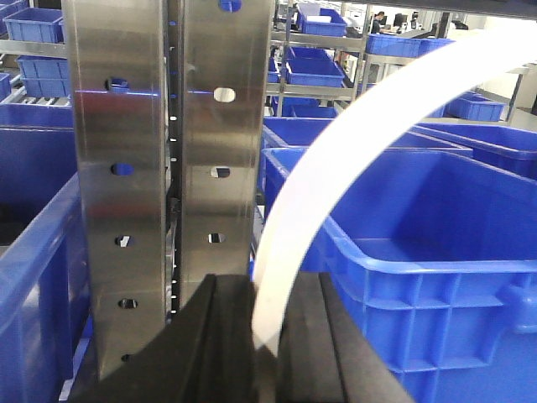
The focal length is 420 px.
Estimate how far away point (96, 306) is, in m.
0.28
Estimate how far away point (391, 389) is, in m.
0.07
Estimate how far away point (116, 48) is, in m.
0.21
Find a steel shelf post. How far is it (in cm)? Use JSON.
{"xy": [126, 169], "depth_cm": 24.4}
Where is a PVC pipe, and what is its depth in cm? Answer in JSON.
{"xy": [369, 117], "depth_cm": 8.8}
